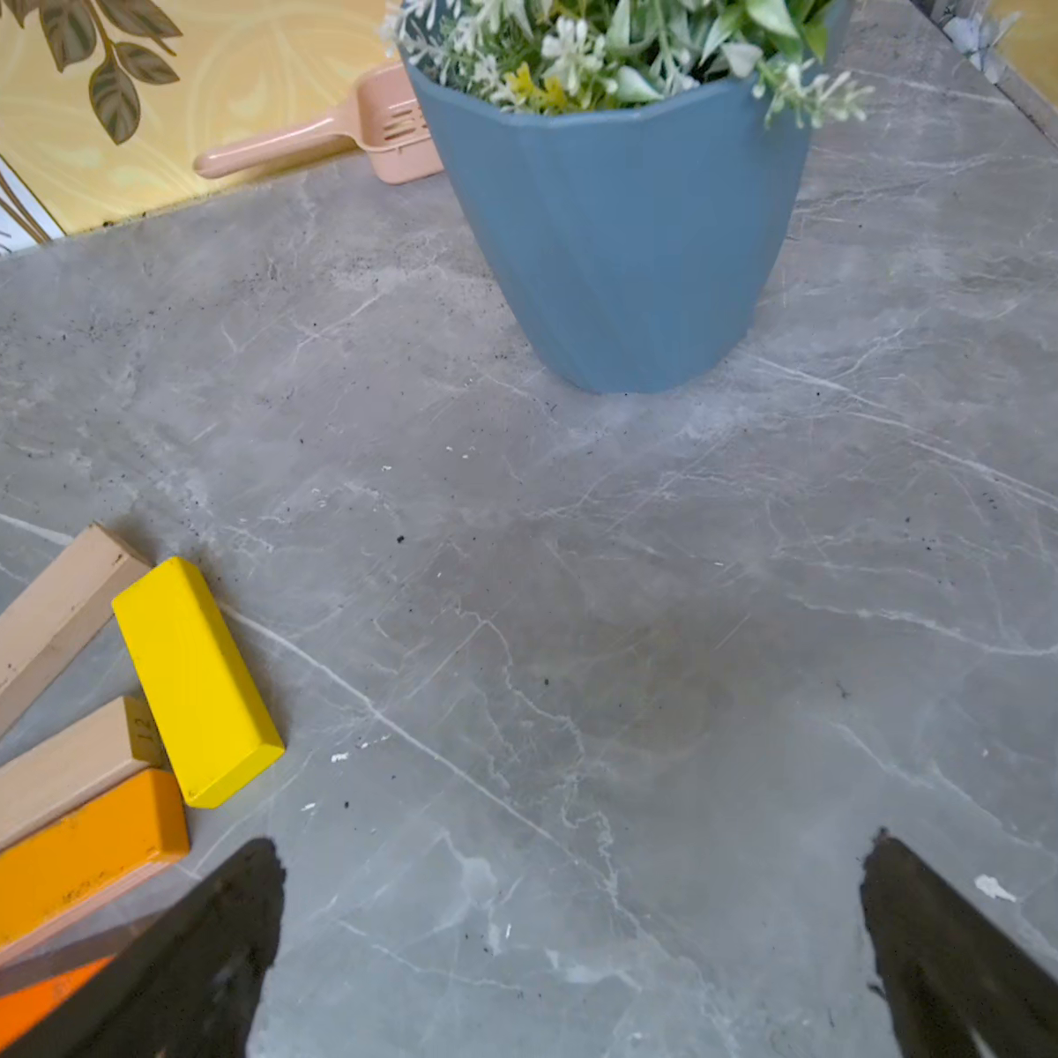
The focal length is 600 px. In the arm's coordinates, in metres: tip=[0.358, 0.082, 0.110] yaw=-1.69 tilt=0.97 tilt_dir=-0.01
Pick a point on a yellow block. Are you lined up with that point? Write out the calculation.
Yellow block: at (192, 679)
Going straight down, the gripper lands at: (615, 879)
Gap right in the picture ≈ -0.153 m
Gap up in the picture ≈ 0.059 m
Picture right, in the arm's axes = (cos(yaw), sin(yaw)) = (cos(-1.69), sin(-1.69)) = (-0.119, -0.993)
Picture up, in the arm's axes = (-sin(yaw), cos(yaw)) = (0.993, -0.119)
Move = gap right × picture right + gap up × picture up = -0.153 × (-0.119, -0.993) + 0.059 × (0.993, -0.119) = (0.077, 0.145) m
Target = tip + move = (0.358, 0.082) + (0.077, 0.145) = (0.435, 0.227) m
Distance to move = √(0.077² + 0.145²) = 0.164 m
Lined up (within 0.02 m)? 0.164 ≥ 0.02, so no
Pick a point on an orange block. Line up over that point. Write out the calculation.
Orange block: at (41, 883)
Going straight down, the gripper lands at: (615, 879)
Gap right in the picture ≈ -0.192 m
Gap up in the picture ≈ -0.003 m
Picture right, in the arm's axes = (cos(yaw), sin(yaw)) = (cos(-1.69), sin(-1.69)) = (-0.119, -0.993)
Picture up, in the arm's axes = (-sin(yaw), cos(yaw)) = (0.993, -0.119)
Move = gap right × picture right + gap up × picture up = -0.192 × (-0.119, -0.993) + (-0.003) × (0.993, -0.119) = (0.020, 0.191) m
Target = tip + move = (0.358, 0.082) + (0.020, 0.191) = (0.378, 0.273) m
Distance to move = √(0.020² + 0.191²) = 0.192 m
Lined up to begin with (within 0.02 m)? 0.192 ≥ 0.02, so no
